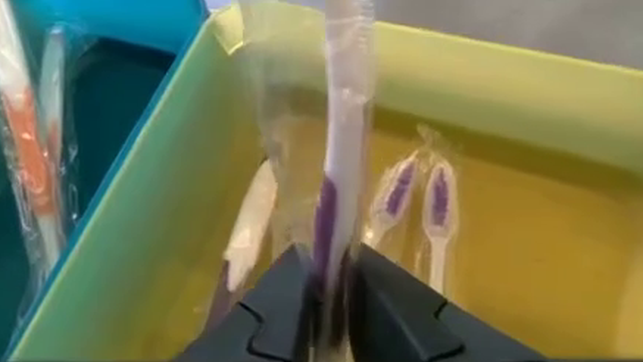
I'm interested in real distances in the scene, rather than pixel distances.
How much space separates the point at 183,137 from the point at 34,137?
7.7 cm

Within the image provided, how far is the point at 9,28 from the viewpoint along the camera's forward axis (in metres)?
0.210

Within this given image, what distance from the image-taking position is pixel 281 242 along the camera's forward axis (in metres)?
0.205

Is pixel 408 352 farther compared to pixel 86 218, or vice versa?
pixel 86 218

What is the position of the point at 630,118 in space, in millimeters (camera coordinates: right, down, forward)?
(103, -21, 166)

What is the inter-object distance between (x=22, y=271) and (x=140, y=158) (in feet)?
0.367

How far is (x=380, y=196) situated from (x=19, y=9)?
7.71 inches

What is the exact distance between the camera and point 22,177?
0.664 feet

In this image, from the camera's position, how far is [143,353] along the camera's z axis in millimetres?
197

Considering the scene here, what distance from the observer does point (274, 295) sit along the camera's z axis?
0.250 ft

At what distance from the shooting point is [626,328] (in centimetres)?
17.2

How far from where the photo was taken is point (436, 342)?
0.207 ft

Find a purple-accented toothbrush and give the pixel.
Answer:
[330,177]

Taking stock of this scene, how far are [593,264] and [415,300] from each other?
0.137 meters

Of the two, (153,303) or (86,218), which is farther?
(153,303)

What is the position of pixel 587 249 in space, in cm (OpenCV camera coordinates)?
(9.9, 2.6, 18.5)

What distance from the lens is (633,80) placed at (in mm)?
154

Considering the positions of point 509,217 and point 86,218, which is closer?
point 86,218
